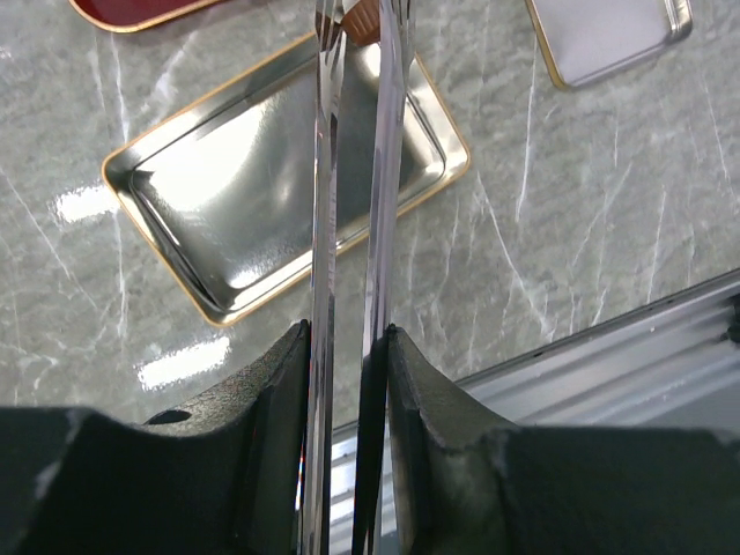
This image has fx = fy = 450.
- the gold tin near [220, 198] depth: 30.2 centimeters
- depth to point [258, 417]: 7.6 centimeters
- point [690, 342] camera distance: 39.2 centimeters
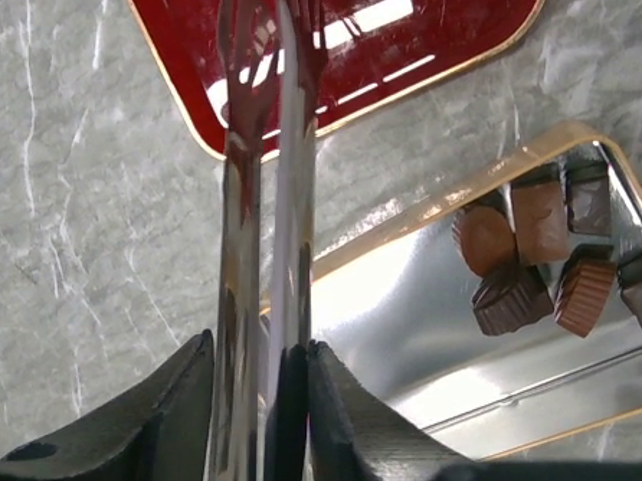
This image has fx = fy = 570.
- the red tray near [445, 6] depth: 25.1 centimeters
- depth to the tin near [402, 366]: 31.0 centimeters
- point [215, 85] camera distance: 28.6 centimeters
